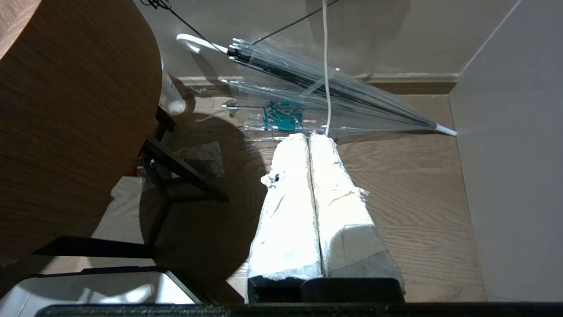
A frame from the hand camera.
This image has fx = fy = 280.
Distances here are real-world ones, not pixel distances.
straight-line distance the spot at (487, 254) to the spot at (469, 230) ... 7.0 cm
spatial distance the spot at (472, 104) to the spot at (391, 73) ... 20.6 cm
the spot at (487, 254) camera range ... 61.5 cm
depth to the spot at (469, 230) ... 67.1 cm
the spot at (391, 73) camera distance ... 74.3 cm
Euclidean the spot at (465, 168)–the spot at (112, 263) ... 89.2 cm
